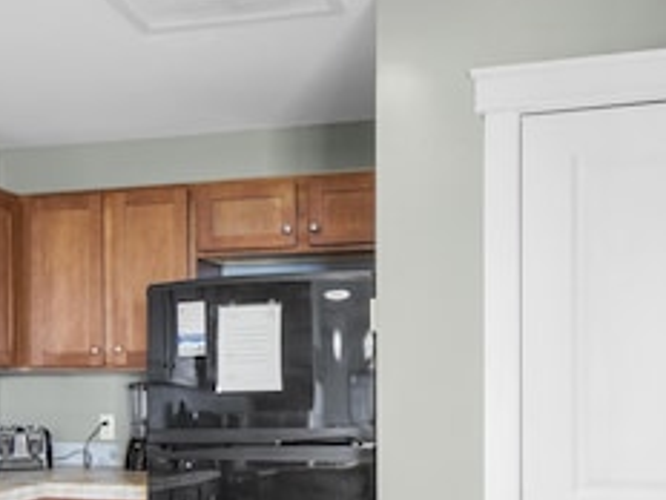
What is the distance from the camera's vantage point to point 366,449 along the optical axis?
2.46m

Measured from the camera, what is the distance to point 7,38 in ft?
8.65

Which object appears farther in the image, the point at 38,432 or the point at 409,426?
the point at 38,432

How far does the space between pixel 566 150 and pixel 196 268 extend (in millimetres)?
1799

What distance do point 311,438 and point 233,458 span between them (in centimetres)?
28

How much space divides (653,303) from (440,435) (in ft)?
2.15

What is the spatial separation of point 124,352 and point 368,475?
1.45 meters

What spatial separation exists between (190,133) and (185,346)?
1279 mm

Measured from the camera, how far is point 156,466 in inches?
106

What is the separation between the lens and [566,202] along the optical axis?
7.04 ft

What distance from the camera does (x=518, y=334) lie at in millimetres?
2123

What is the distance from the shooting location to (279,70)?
2.92 m

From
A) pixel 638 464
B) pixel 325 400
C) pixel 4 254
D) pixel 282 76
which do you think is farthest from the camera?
pixel 4 254

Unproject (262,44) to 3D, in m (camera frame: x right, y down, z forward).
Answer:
(-0.23, -0.65, 2.69)

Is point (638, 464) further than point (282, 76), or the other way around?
point (282, 76)

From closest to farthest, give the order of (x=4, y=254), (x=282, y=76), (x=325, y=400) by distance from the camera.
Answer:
(x=325, y=400) < (x=282, y=76) < (x=4, y=254)

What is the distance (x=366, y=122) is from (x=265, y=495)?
5.57ft

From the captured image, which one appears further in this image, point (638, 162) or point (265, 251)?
point (265, 251)

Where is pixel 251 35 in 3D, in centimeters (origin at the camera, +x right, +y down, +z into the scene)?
(-26, -66, 262)

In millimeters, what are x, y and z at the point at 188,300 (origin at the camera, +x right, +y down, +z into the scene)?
(-498, 182, 2743)

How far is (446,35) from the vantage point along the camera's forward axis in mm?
2298

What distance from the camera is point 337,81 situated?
305cm

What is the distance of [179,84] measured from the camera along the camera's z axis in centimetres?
305
